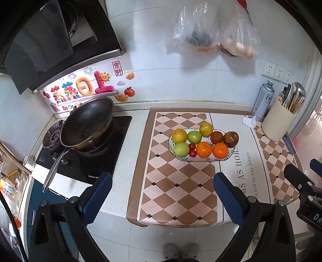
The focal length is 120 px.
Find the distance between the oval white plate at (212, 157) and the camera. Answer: It's 45.4 cm away.
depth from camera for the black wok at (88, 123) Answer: The black wok at (88, 123) sits about 57.8 cm away.
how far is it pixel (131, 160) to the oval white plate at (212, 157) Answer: About 32.7 cm apart.
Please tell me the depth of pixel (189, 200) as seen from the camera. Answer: The camera is 37.7 cm from pixel (189, 200).
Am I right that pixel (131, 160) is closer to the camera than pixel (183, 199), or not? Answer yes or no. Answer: no
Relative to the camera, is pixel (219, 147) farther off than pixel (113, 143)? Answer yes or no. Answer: no
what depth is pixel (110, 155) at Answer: Pixel (110, 155) sits about 51.7 cm away.
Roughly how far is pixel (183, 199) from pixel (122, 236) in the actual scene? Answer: Approximately 99.0 cm.
